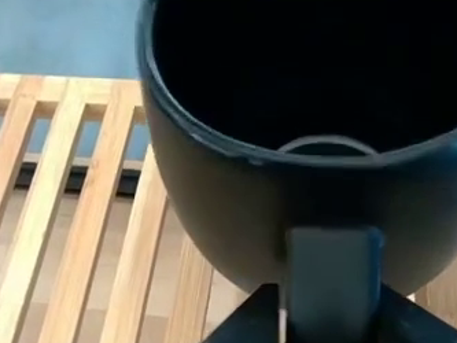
Q1. If a pan meant to centre the handle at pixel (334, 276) went the wrong way, which edge of the view would the handle drift toward, right or left? Format: JSON
A1. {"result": "right"}

Q2. Seen through the back of a slide of this image, which side holds the handle, right or left? Format: JSON
A2. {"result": "left"}

Q3. Which of the black mug or the handle could a straight wire from the camera reach using the shorter length? Format: JSON
A3. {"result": "the handle"}

Q4. Want the black mug closer to the image centre? Push it from which side, right or left? Format: JSON
A4. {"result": "right"}

Q5. If you crop this photo from the top edge downward, is the handle the last of the two to be cut away, compared with the black mug? Format: JSON
A5. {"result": "yes"}

